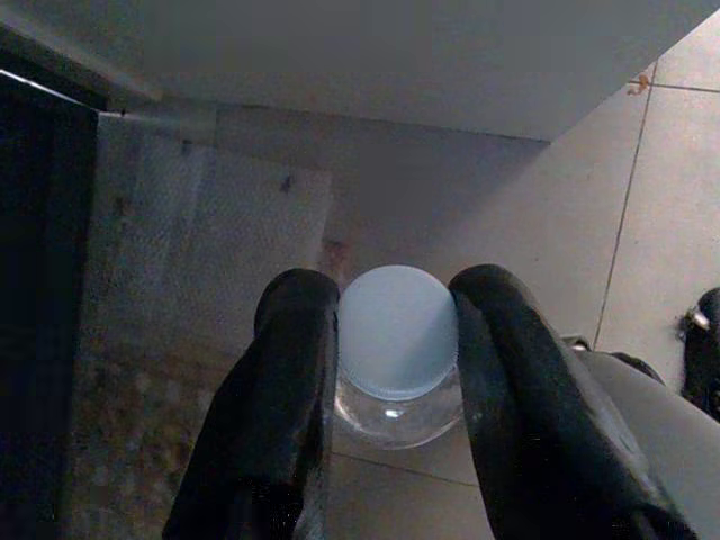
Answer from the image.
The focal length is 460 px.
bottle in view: true
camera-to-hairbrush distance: can't see any hairbrush
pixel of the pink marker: not in frame
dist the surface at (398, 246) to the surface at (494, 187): 15 cm
